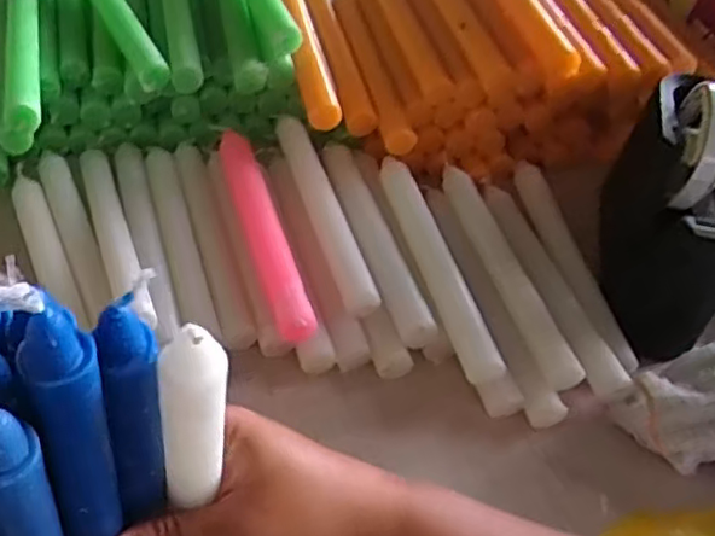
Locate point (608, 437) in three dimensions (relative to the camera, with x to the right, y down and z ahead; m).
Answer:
(0.147, 0.101, 0.467)

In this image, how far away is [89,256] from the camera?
19.59 inches

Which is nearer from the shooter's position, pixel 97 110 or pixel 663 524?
pixel 663 524

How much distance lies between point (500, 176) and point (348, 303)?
20.0cm

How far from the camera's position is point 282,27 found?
56.3 centimetres

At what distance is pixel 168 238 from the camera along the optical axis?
51.7 centimetres

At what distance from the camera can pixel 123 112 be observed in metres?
0.588

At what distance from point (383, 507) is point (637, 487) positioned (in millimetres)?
211

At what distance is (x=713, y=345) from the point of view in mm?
491

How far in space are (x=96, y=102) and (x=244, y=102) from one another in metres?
0.117

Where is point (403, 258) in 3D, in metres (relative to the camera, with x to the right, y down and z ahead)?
(0.030, -0.006, 0.520)

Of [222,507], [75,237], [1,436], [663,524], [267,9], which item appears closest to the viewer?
[1,436]

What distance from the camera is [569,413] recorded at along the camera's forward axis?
0.467 m

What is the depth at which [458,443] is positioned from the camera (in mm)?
461

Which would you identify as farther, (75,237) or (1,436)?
(75,237)

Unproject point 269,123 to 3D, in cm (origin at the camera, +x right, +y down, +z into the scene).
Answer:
(-7.2, -11.7, 62.3)

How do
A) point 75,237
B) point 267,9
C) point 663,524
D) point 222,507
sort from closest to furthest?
point 222,507 → point 663,524 → point 75,237 → point 267,9

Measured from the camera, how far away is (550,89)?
0.588m

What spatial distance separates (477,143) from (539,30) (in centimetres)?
9.0

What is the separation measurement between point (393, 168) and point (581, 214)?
6.88 inches

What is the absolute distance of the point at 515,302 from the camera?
50.6cm

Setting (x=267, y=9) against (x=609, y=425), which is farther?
(x=267, y=9)

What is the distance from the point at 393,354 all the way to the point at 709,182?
0.742ft
